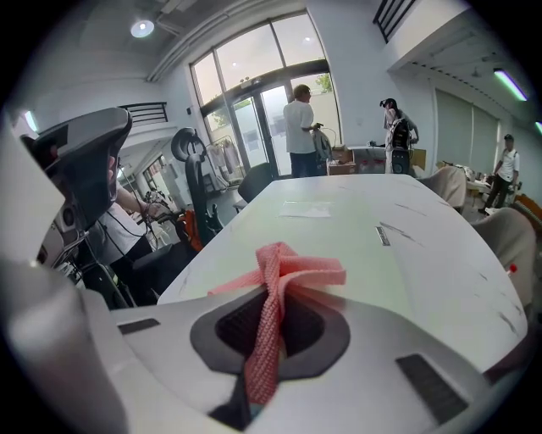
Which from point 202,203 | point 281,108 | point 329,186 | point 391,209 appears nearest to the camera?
point 391,209

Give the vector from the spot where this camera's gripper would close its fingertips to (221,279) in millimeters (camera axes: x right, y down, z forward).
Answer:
(-92, 58, 115)

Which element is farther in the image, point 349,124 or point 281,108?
point 281,108

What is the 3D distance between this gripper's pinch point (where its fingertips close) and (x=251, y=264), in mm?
141

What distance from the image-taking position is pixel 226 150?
297.3 centimetres

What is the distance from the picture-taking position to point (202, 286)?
215 millimetres

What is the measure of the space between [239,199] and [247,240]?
9.631 ft

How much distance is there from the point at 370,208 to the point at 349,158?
8.081ft

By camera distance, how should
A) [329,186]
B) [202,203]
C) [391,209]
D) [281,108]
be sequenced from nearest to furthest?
[391,209], [329,186], [202,203], [281,108]

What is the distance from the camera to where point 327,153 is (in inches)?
63.60

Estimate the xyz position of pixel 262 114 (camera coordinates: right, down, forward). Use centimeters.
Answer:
(-25.6, -265.0, 262.7)

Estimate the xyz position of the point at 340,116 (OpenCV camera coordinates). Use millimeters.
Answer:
(1397, -2188, 2062)

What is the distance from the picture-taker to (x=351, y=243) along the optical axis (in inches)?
8.74

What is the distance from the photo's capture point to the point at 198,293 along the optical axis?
201 mm

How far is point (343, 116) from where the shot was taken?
2001 millimetres

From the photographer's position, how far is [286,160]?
10.498 ft

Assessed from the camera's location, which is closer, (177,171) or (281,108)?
(281,108)

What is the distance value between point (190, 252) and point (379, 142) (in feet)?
11.787

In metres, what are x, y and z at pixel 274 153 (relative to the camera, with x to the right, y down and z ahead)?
(0.040, -1.765, 3.142)

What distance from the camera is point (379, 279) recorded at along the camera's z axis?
0.150m

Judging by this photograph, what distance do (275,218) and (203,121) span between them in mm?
4446

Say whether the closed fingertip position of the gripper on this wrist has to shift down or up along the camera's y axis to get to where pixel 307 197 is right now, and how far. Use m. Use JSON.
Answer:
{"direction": "up", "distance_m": 0.135}

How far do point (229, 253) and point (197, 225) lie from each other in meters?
0.429

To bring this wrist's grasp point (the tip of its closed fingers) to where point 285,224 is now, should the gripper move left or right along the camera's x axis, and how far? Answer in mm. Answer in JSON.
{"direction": "right", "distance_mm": 39}

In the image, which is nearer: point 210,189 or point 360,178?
point 360,178

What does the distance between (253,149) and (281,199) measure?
3359mm

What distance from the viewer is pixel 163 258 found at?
0.465 m
